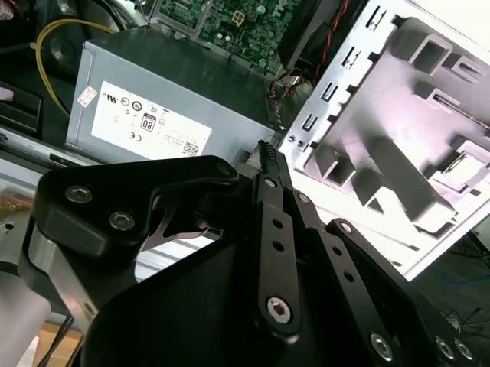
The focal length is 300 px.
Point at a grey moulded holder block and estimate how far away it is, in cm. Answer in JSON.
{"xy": [424, 50], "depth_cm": 30.1}
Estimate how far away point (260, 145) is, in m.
0.164
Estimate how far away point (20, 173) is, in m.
0.223
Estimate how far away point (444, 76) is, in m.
0.329
